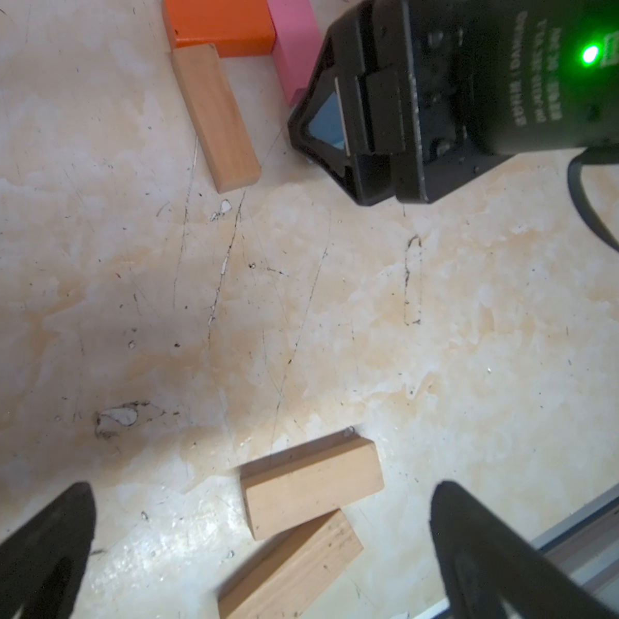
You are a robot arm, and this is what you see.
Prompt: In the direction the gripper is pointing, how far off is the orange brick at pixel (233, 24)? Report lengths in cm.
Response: 18.5 centimetres from the fingertips.

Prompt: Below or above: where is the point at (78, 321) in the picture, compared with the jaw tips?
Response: In the picture, the point at (78, 321) is above the jaw tips.

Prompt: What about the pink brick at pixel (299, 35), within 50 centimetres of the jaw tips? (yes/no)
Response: Yes

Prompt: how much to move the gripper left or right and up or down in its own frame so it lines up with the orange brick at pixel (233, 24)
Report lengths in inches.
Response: The gripper should go 0.6 inches to the left and 5.2 inches up.

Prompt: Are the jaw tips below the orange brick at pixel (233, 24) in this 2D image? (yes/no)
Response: Yes.

